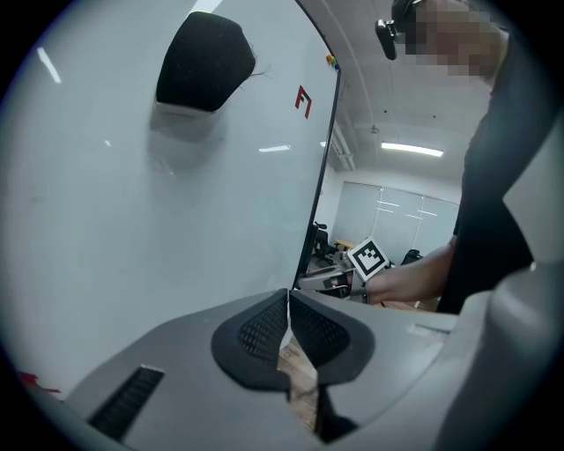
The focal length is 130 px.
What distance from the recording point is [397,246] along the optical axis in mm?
2685

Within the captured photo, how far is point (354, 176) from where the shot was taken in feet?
10.806

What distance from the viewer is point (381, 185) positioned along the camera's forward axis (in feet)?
9.592

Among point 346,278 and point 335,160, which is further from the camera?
point 335,160

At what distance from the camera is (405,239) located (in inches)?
101.01

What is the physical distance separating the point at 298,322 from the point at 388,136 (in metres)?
3.881

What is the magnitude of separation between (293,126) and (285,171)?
85 mm

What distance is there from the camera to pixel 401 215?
2.643 metres

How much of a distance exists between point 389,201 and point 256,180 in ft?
12.510

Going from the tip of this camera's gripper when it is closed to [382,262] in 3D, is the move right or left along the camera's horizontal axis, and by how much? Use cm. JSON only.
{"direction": "right", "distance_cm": 18.6}

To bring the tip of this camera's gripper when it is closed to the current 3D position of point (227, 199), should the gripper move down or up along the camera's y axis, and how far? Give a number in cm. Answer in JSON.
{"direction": "up", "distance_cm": 8.4}

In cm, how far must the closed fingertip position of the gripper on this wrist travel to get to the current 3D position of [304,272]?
28.6

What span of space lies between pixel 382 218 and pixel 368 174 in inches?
47.20

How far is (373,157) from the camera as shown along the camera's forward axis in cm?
297.4

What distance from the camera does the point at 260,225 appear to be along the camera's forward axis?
0.206 metres

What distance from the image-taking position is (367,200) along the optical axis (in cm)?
311.3

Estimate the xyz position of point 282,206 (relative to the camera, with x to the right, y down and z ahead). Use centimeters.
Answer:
(-0.2, -3.3, 23.9)

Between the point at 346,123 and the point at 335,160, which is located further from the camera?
the point at 335,160

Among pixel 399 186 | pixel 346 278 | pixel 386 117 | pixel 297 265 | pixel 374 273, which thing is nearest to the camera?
pixel 374 273

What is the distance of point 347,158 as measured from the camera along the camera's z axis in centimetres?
281.0

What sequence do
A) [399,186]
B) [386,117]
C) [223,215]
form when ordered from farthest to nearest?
[399,186] → [386,117] → [223,215]

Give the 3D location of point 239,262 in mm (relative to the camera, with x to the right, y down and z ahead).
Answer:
(-66, 57, 190)

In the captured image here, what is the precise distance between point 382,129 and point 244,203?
3.817 meters

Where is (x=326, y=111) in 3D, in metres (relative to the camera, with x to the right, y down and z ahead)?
(0.114, -0.302, 0.281)

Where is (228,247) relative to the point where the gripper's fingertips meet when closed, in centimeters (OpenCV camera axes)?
(-8.1, -2.4, 5.8)

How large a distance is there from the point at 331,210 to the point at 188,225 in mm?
3798

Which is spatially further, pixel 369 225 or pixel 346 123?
pixel 369 225
